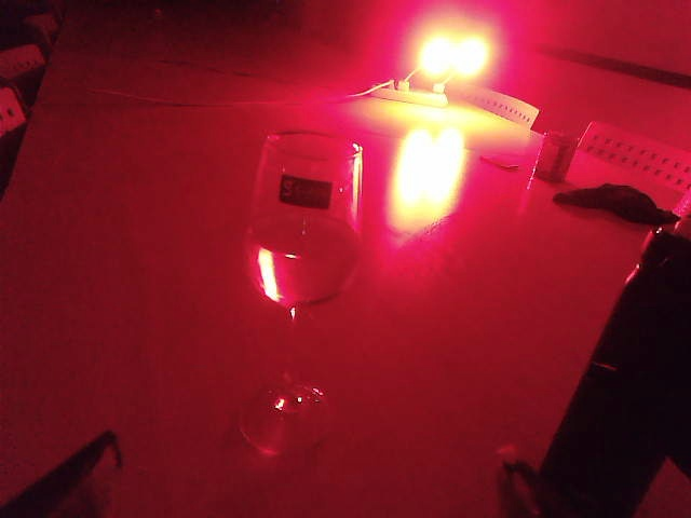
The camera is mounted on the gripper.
| the thermos cup at (626, 399) range from camera | 29 cm |
| the bright glare at (447, 60) distance to camera | 168 cm |
| range to the spot at (261, 40) | 245 cm |
